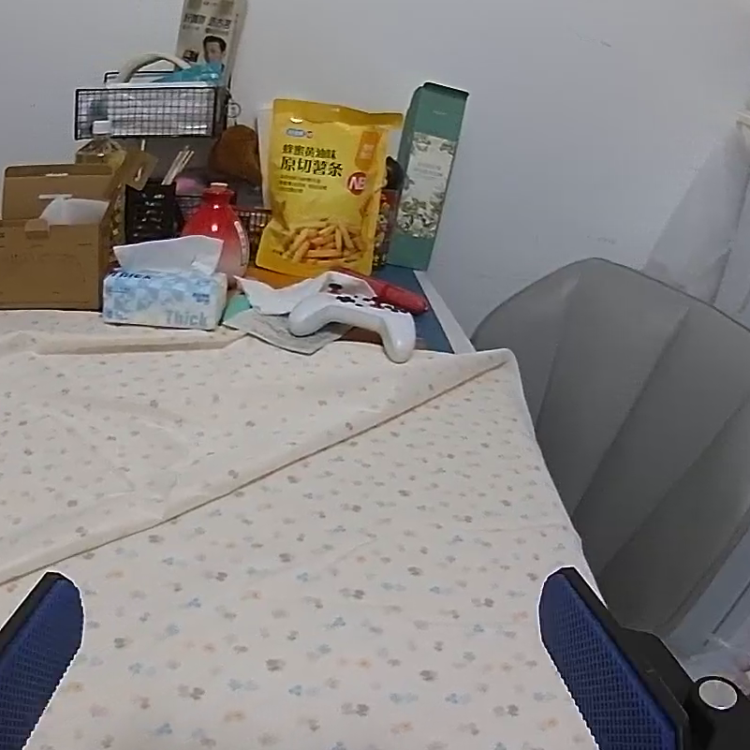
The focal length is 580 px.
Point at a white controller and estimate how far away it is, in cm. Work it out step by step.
Pixel: (393, 324)
Opposite edges: (296, 306), (415, 338)
Size in the image = sqrt((415 - 296)^2 + (338 - 306)^2) = 123 px
Physical size ≈ 14.8 cm
Distance = focal length * physical size / size in the image = 580 * 14.8 / 123 = 69.8 cm
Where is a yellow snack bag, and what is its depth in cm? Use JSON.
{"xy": [326, 172], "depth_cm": 84.1}
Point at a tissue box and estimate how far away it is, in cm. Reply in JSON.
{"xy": [149, 299], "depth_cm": 64.2}
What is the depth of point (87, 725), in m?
0.251
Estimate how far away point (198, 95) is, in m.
0.848
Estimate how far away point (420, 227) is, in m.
1.021
